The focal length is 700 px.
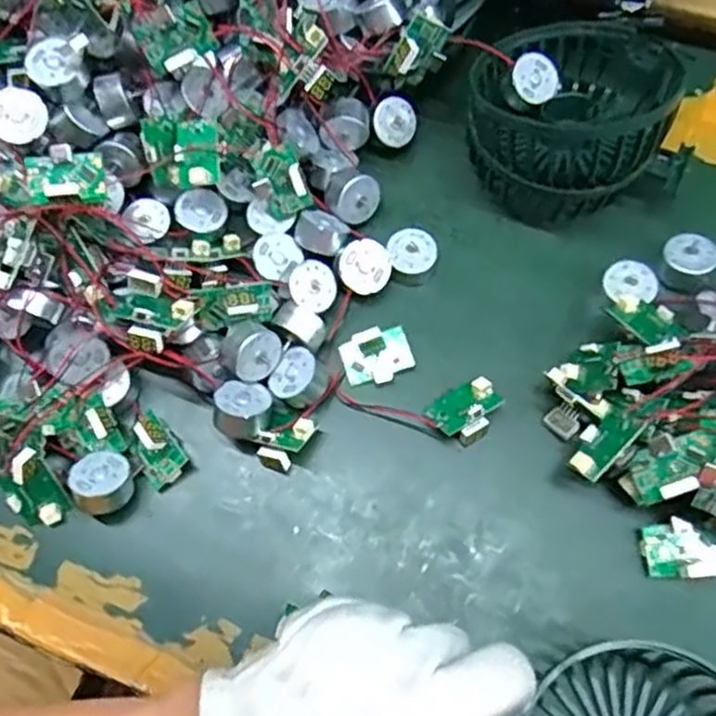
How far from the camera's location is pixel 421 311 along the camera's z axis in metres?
0.32

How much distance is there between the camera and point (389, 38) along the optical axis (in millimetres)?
328

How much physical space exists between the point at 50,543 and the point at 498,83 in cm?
28.7

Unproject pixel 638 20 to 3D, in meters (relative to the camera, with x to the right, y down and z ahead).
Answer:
(0.134, -0.161, 0.335)

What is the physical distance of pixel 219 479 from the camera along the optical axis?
302 mm

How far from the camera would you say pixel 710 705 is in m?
0.26

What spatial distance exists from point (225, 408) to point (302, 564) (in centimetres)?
7.0

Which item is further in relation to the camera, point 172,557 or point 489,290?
point 489,290

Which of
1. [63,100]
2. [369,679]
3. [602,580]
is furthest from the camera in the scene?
[63,100]

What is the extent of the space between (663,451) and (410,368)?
10.7 cm

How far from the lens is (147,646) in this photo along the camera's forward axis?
0.28m

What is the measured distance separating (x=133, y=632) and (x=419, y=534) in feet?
0.39

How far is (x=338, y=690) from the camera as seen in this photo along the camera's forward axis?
0.696 ft

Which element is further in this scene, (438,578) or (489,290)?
(489,290)

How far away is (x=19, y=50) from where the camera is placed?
0.31 m

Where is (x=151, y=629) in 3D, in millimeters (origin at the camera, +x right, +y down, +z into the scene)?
(-82, 107, 277)

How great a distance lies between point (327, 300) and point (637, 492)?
15.1cm

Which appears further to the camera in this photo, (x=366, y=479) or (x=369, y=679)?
(x=366, y=479)

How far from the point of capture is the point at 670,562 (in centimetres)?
27.3

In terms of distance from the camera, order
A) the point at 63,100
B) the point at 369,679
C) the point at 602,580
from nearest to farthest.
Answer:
1. the point at 369,679
2. the point at 602,580
3. the point at 63,100

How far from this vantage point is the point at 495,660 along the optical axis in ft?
0.72

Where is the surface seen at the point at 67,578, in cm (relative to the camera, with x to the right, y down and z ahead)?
(-11.8, 8.9, 28.4)

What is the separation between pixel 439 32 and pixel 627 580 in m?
0.25
